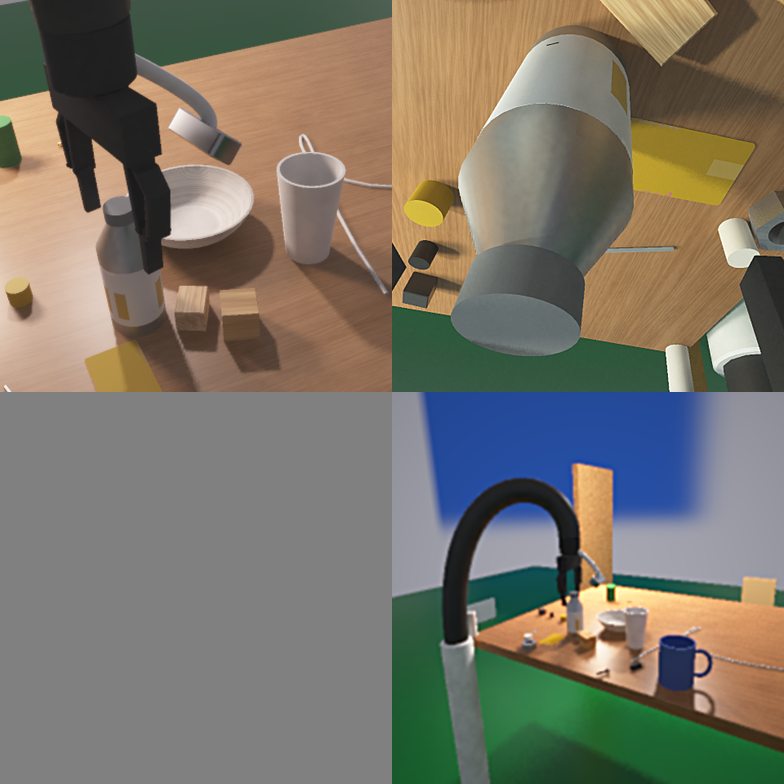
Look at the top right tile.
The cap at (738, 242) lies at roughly 22.7 cm from the camera.
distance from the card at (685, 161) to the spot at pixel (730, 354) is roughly 25.5 cm
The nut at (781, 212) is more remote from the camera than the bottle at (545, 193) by 12.5 cm.
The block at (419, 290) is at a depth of 30.8 cm.
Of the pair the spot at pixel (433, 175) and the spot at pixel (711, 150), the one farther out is the spot at pixel (433, 175).
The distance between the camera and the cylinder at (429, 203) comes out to 22.7 cm.
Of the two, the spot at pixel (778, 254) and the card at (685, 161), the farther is the spot at pixel (778, 254).
